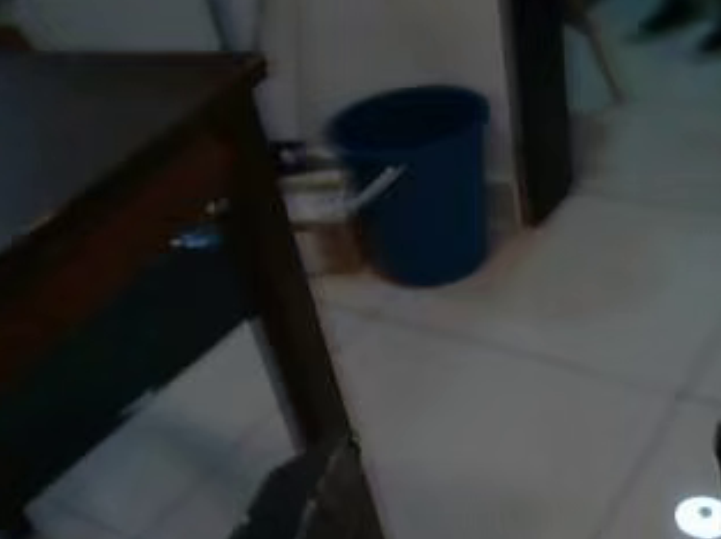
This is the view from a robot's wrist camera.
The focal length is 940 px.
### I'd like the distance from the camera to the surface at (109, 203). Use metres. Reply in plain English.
Relative to the camera, the surface at (109, 203) sits at a depth of 0.545 m.

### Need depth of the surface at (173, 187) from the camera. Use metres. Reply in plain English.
The camera is separated from the surface at (173, 187) by 0.587 m.

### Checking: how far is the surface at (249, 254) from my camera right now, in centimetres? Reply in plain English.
In camera coordinates, the surface at (249, 254) has a depth of 70.1 cm.

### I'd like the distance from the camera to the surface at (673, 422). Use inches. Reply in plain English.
The surface at (673, 422) lies at roughly 46.8 in from the camera.

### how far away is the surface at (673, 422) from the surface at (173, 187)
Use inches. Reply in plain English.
The 3D distance between the surface at (173, 187) and the surface at (673, 422) comes to 32.8 in.

